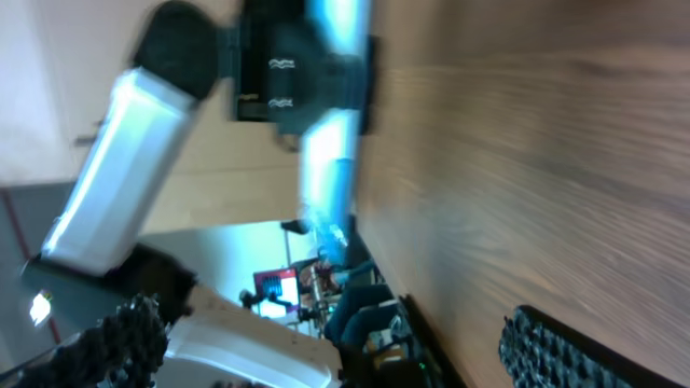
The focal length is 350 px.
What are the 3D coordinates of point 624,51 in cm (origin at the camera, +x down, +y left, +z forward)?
(-7.6, -15.2, 18.6)

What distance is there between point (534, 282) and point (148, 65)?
1.089ft

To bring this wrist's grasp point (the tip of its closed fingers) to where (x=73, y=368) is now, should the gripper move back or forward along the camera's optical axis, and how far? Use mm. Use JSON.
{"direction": "back", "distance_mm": 32}

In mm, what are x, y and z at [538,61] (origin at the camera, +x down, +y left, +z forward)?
(-93, -139, 246)

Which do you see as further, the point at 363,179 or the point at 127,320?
the point at 363,179

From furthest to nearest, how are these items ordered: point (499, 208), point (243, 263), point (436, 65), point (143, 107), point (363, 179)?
point (243, 263) > point (363, 179) > point (436, 65) > point (499, 208) > point (143, 107)

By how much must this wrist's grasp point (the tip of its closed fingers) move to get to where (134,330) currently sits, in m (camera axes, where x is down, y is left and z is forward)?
(-0.003, 0.048, -0.015)

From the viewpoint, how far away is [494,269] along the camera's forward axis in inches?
12.91

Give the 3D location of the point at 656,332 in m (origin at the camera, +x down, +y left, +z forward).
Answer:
(0.075, -0.168, 0.186)

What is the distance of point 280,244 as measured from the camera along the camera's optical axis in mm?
3895

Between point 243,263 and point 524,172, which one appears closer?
point 524,172

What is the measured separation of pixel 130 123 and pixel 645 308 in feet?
1.140

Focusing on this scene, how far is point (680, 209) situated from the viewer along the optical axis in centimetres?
16.8

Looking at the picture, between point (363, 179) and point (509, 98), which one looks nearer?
point (509, 98)

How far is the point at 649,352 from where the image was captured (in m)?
0.191

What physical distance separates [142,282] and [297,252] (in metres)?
3.666

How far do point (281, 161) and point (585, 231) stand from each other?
0.924m

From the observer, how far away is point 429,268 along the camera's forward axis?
1.582 ft

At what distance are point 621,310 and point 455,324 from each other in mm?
240

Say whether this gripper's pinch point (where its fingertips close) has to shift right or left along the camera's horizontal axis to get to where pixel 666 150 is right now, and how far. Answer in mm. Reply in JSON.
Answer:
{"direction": "right", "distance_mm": 161}

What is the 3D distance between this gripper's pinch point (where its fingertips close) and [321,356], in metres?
0.366

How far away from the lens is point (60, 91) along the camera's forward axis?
2.711 ft

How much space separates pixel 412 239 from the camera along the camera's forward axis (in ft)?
1.735

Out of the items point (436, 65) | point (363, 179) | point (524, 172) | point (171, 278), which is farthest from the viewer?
point (363, 179)

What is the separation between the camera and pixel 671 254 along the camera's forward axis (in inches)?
6.88

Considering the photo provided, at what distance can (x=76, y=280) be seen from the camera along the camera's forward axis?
0.294 meters

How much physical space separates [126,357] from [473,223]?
333 millimetres
